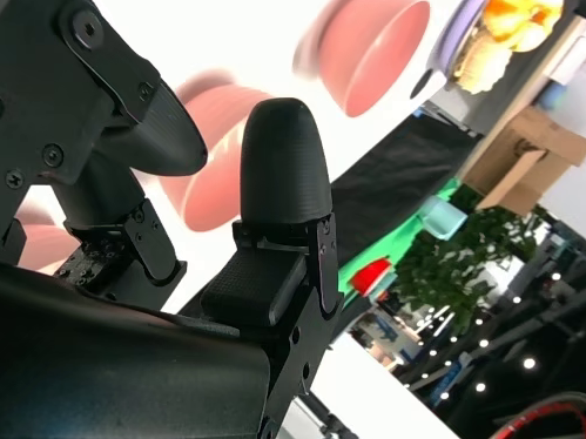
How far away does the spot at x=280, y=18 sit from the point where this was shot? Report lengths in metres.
0.351 metres
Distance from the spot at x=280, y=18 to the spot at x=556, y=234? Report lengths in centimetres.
534.6 centimetres
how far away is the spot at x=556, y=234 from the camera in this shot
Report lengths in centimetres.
490.6 centimetres
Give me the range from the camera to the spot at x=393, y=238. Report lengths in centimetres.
101.9 centimetres
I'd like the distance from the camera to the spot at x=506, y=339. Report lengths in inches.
192.9 inches
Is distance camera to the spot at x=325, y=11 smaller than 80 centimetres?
yes
